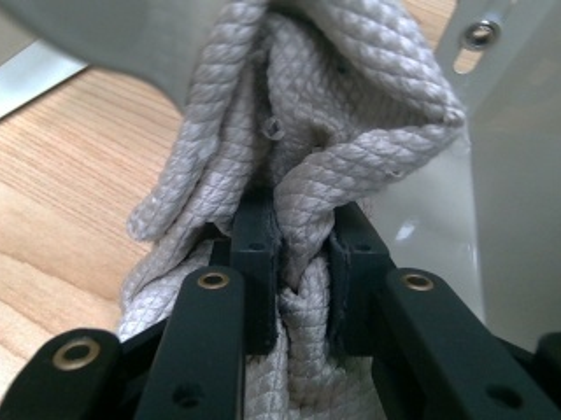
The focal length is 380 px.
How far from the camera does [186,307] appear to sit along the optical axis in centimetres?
6.3

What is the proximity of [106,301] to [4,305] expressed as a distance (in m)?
0.030

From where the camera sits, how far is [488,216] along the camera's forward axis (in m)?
0.129

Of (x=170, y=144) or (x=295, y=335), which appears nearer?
(x=295, y=335)

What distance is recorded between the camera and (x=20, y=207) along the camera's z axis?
0.121 meters

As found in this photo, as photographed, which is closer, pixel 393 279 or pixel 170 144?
pixel 393 279

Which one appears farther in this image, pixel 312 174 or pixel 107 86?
pixel 107 86

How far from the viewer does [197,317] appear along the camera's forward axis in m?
0.061

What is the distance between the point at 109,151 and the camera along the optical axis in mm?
133

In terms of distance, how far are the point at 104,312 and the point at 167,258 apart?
3.0 cm

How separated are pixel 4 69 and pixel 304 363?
0.534 ft

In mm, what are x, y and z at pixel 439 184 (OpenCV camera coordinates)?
(54, -9, 132)

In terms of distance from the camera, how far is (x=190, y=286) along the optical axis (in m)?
0.068

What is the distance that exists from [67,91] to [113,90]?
0.70 inches

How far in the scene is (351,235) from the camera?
83 millimetres

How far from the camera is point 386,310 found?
0.070 meters

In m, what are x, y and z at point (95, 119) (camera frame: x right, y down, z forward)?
(-0.070, -0.034, 0.140)
